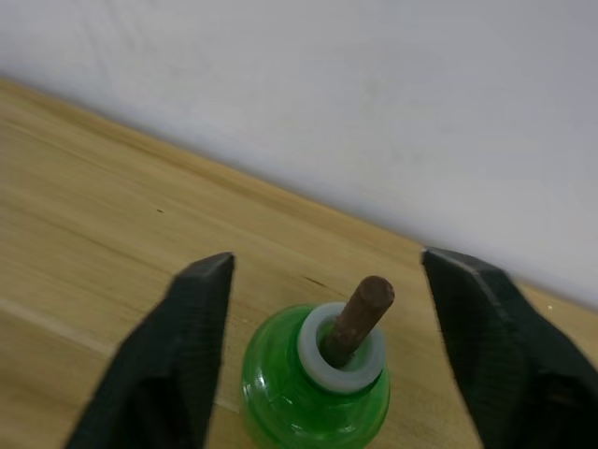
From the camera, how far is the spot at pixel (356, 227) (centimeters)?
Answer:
19.7
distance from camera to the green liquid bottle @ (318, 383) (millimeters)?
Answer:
87
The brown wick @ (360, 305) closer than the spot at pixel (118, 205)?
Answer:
Yes.
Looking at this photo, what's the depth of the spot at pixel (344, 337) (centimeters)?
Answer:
8.3
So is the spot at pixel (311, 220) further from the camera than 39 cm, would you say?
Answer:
No.
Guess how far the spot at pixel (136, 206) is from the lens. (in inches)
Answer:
6.7
